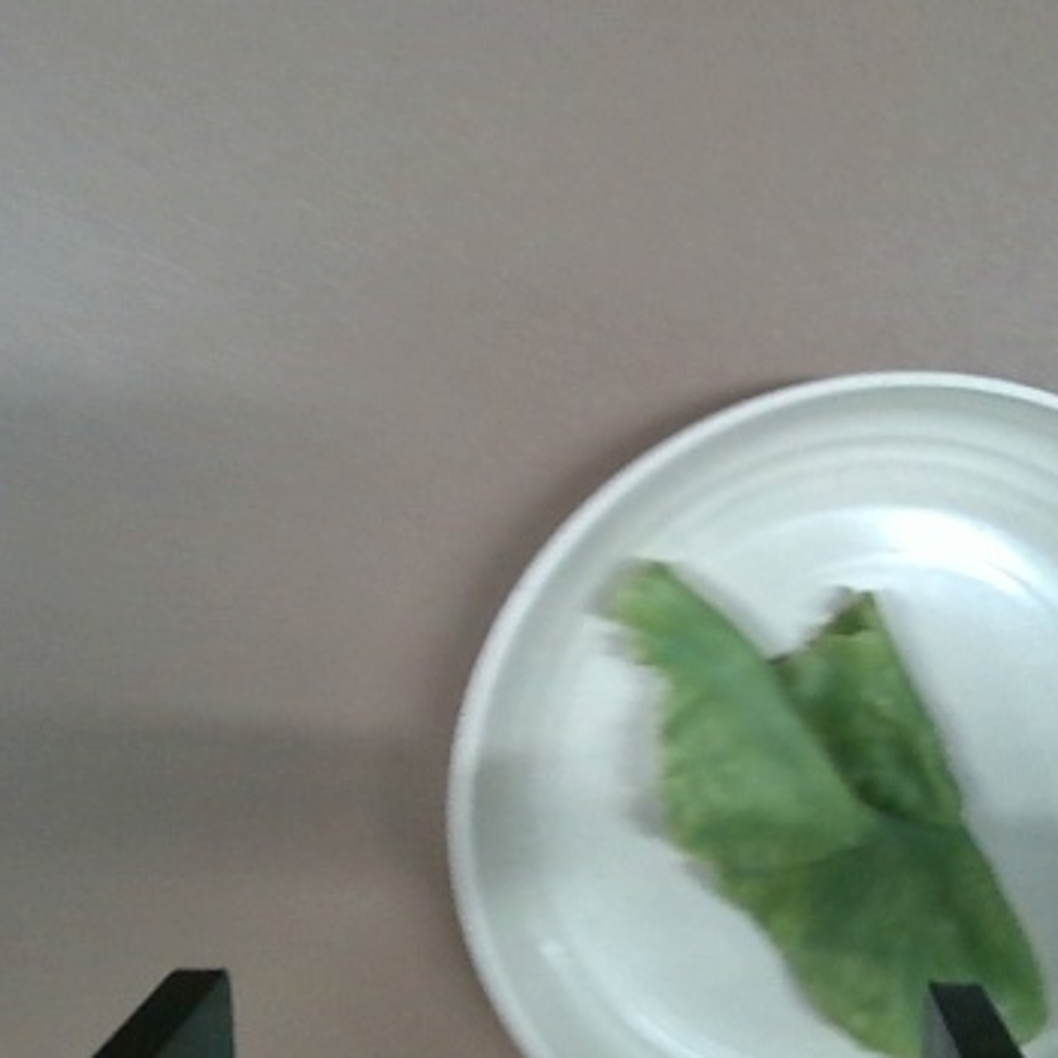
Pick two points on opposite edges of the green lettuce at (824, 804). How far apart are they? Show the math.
Real size: about 6.0 cm
Edge pixels: (700, 859), (944, 753)
Apparent size = sqrt((944 - 700)^2 + (859 - 753)^2) = 266 px
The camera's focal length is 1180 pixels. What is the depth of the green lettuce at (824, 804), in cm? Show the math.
Distance from the camera = focal length * real size / apparent size = 1180 * 6.0 / 266 = 26.6 cm
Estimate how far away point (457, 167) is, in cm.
25.6
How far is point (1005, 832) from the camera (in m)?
0.27
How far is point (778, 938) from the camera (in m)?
0.27
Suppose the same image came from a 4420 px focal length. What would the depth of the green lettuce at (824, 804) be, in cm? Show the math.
Distance from the camera = focal length * real size / apparent size = 4420 * 6.0 / 266 = 99.7 cm
